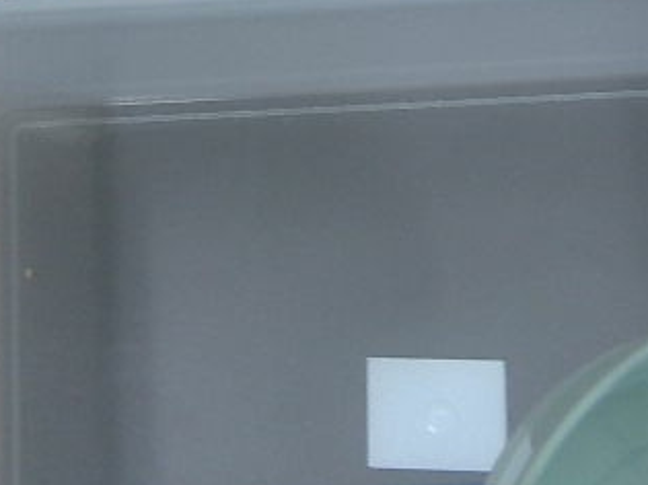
**What's the range from the camera to the point at x=262, y=198?
A) 0.309 m B) 0.162 m**
A) 0.309 m

**How far is the point at x=593, y=140 from where the picture was taken?
A) 0.294 m B) 0.135 m C) 0.642 m D) 0.062 m**
A) 0.294 m

**Determine whether the point at x=79, y=397 is positioned at a distance of less than 0.6 m from the camera.
A) No B) Yes**
B) Yes

